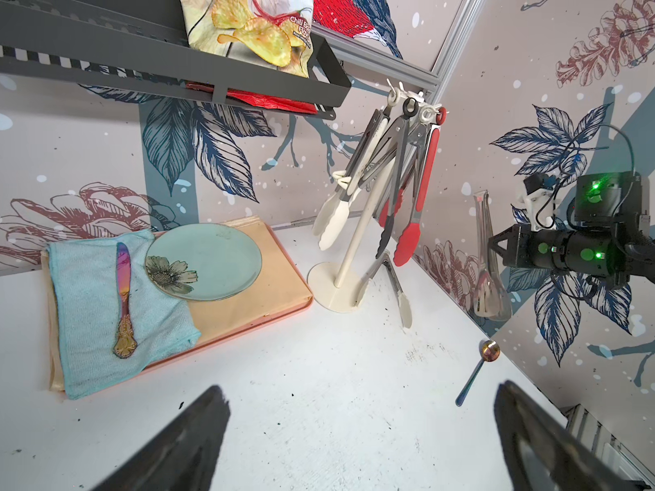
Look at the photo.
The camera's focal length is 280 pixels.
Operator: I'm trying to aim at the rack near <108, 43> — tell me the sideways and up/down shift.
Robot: Adjust 22.6cm left and 12.4cm up.
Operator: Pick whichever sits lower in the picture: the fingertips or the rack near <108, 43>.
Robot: In the picture, the fingertips appear lower than the rack near <108, 43>.
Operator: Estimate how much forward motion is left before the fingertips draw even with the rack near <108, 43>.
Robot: Around 23.8cm to go.
